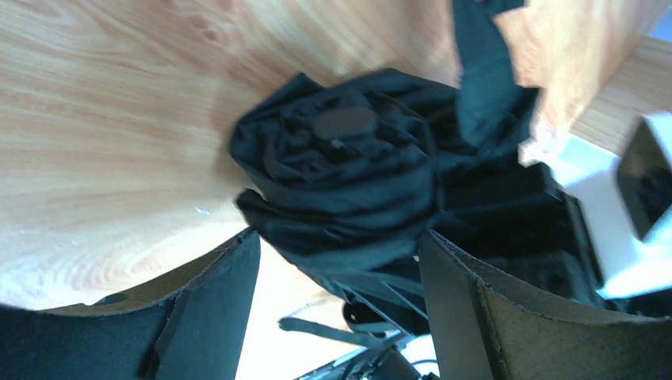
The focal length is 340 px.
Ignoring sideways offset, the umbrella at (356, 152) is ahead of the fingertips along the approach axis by 0.2 inches.
